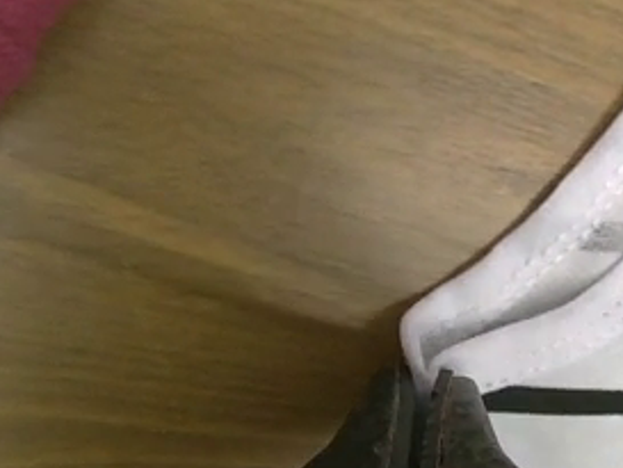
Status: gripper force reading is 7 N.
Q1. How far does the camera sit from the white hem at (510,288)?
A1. Roughly 6.0 inches

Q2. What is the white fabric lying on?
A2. The white fabric is lying on a brown wooden surface.

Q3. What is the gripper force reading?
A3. The gripper force reading is 7 N.

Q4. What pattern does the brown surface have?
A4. Wood grain

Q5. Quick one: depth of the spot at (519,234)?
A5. Roughly 5.9 inches

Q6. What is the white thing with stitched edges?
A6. It is a piece of white fabric, possibly a garment.

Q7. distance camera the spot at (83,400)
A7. Roughly 5.7 inches

